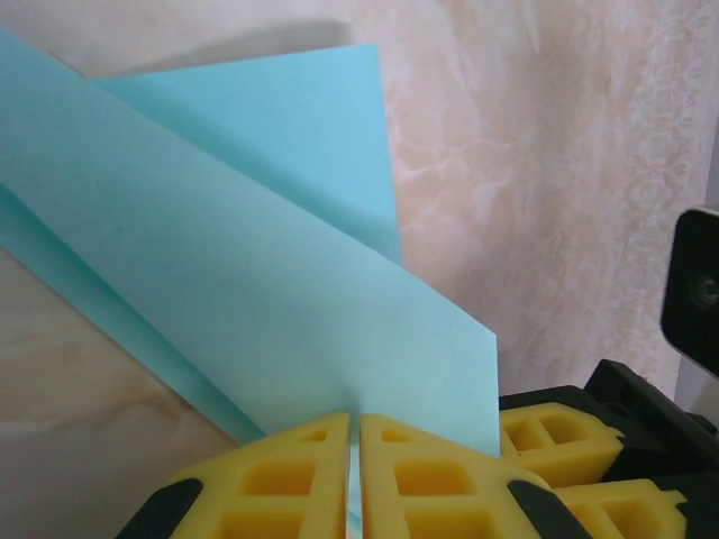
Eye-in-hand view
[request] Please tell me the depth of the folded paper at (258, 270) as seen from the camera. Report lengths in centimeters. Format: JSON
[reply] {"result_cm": 7.3}
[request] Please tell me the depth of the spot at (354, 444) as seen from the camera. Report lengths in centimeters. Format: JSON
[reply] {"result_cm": 9.3}
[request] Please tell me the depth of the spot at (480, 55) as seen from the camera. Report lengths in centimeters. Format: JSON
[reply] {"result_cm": 13.1}
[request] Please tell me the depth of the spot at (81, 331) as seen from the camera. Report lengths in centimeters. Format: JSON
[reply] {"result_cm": 6.7}
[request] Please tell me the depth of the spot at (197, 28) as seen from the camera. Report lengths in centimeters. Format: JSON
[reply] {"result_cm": 7.2}
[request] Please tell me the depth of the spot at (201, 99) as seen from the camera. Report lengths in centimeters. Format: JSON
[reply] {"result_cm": 7.2}
